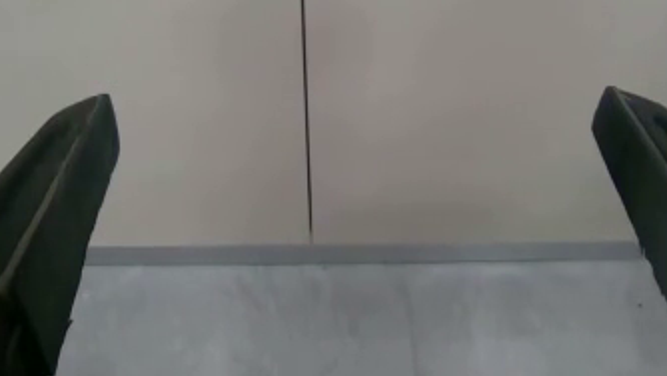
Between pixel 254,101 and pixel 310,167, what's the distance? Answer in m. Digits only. 0.10
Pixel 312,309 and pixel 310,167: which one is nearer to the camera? pixel 310,167
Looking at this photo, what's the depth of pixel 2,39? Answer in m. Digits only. 0.53
